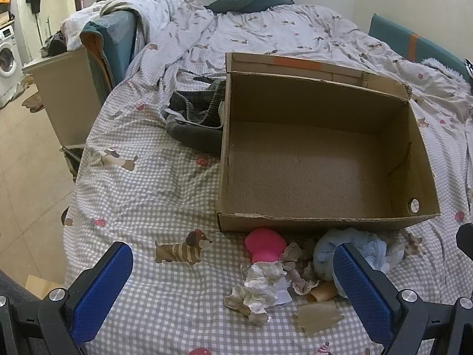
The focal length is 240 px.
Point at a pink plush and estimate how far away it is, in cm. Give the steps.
Pixel: (265, 245)
Edge pixels: (245, 245), (287, 244)
Size in pixels = √((287 − 245)² + (245 − 244)²) = 42 px
Real size ≈ 4.7 cm
Distance from the camera = focal length × real size / size in pixels = 240 × 4.7 / 42 = 26.9 cm
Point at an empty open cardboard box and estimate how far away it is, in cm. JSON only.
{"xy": [317, 161], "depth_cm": 35.4}
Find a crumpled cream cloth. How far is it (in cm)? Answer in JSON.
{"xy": [259, 288], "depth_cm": 19.4}
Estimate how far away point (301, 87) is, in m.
0.299
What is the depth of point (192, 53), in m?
0.755
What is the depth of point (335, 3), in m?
1.378
